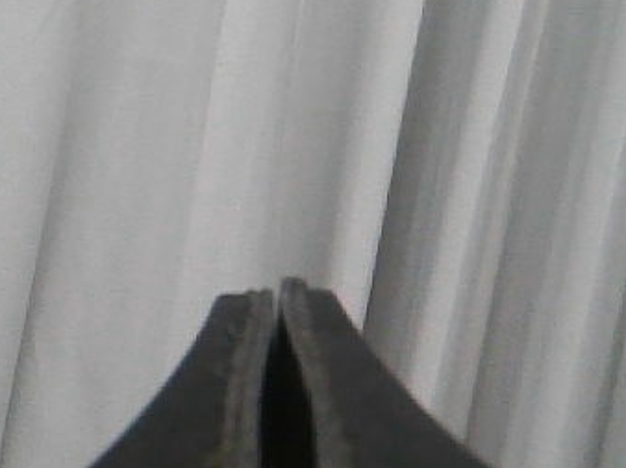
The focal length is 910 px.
Is the distance from the camera to the spot at pixel (258, 361) greater than the distance to the spot at pixel (310, 219)?
Nope.
